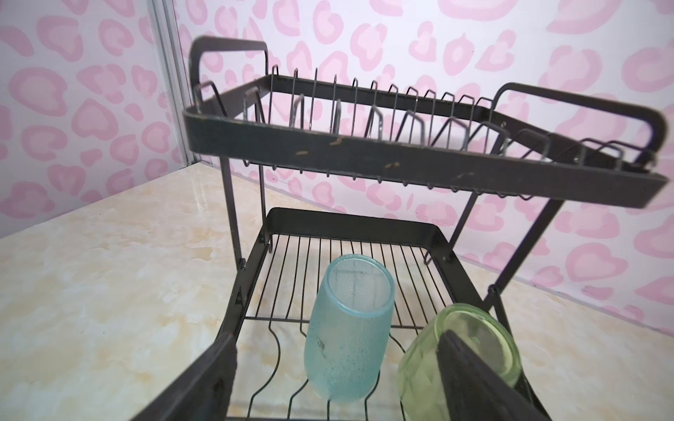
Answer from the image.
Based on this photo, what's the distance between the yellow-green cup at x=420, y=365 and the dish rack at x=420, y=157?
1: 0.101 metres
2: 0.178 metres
2
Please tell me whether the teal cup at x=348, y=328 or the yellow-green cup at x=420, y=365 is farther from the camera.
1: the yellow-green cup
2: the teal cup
1
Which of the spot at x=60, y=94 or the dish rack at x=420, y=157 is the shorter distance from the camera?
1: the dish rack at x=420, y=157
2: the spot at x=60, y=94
1
